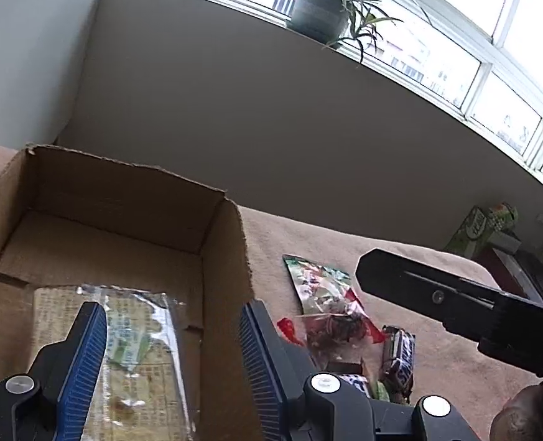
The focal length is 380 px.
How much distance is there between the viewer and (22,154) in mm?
226

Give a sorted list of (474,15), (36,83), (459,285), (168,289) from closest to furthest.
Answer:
(459,285) → (168,289) → (36,83) → (474,15)

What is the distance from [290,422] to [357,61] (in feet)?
2.681

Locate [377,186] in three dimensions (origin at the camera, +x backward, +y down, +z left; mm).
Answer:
(-960, -85, -277)

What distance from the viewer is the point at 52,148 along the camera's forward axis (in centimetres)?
24.7

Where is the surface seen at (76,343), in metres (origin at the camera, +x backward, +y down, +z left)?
(-0.084, 0.032, 0.048)

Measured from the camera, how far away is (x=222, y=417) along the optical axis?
0.619ft

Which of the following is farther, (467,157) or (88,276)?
(467,157)

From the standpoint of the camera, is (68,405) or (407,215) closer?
(68,405)

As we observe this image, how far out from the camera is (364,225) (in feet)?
3.361

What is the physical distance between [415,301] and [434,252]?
468 mm

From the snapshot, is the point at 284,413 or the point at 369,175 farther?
the point at 369,175

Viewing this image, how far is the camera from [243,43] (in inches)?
27.72

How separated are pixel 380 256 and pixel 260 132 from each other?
69.6cm

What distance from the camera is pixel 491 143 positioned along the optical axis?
0.964m

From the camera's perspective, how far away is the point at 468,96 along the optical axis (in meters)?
1.733

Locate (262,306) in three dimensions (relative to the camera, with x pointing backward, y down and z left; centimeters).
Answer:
(-11.5, 2.6, 0.2)

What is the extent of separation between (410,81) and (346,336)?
159.1cm

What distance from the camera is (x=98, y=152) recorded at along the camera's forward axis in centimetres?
76.7

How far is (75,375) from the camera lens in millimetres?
75

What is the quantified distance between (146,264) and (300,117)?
2.007ft

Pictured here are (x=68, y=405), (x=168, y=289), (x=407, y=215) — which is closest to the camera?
(x=68, y=405)

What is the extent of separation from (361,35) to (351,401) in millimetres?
711
